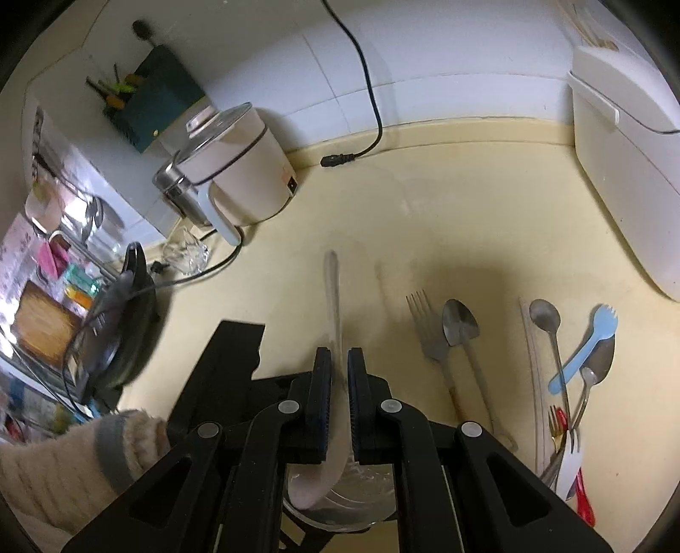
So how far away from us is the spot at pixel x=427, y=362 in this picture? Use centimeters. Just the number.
22.0
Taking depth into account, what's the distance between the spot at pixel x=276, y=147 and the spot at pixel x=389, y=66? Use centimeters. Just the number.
23.5
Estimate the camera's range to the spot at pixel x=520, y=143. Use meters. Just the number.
0.311
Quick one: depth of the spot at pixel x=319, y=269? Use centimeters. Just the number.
33.0
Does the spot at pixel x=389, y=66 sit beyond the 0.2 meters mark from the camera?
Yes.
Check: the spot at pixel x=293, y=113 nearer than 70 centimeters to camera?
Yes.
